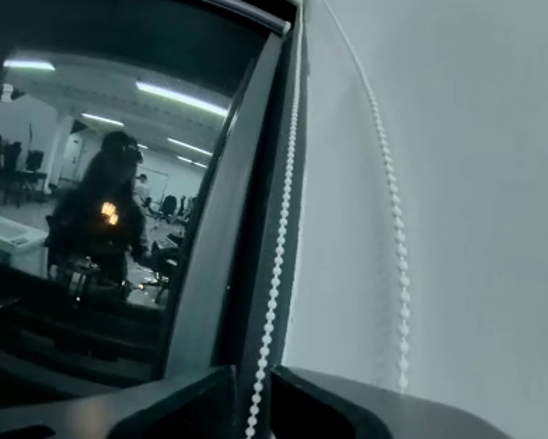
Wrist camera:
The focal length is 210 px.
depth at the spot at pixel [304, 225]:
16.5cm
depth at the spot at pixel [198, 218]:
16.2cm
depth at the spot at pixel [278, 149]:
19.4cm
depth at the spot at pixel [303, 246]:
15.5cm
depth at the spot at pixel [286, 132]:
21.1cm
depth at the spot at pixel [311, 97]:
25.4cm
